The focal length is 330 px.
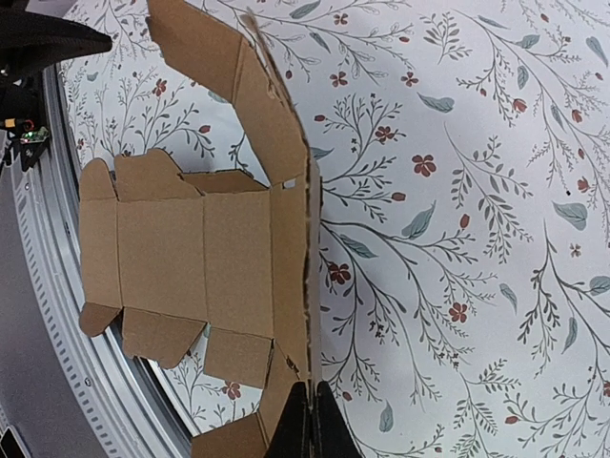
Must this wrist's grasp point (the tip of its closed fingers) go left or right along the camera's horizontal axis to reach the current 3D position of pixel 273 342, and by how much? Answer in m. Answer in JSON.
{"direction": "left", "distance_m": 0.027}

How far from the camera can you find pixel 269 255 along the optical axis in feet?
0.778

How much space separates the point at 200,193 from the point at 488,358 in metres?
0.251

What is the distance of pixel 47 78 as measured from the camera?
13.98 inches

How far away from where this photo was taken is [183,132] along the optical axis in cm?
26.8

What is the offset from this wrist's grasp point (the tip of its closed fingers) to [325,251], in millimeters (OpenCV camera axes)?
(12, -36, 135)

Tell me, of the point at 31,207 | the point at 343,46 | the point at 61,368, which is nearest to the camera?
the point at 343,46

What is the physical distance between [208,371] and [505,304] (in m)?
0.230

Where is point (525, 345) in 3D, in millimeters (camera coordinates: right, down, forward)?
(156, 85, 185)

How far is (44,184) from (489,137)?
1.600ft

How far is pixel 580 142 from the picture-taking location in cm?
18.2

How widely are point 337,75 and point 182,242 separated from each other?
182 millimetres

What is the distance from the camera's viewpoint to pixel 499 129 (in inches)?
7.90

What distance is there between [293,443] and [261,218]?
0.618 ft

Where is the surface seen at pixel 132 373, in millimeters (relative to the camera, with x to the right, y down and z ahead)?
(-172, 145, 268)

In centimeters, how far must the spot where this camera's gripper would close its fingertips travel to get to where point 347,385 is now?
14.0

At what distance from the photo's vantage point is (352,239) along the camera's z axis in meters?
0.223

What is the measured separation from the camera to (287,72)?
0.807ft

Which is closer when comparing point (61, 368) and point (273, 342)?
point (273, 342)

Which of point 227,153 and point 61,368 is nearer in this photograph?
point 227,153

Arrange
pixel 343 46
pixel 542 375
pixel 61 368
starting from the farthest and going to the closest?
pixel 61 368
pixel 343 46
pixel 542 375

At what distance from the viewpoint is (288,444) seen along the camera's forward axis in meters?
0.061

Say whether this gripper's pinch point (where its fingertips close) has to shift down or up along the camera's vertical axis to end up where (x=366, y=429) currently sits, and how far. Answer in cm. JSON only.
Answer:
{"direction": "down", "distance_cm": 10.0}

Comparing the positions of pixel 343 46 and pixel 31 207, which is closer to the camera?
pixel 343 46

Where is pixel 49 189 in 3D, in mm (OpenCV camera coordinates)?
(-325, -48, 320)

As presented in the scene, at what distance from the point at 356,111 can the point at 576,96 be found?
0.608 feet

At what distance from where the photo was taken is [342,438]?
62 mm
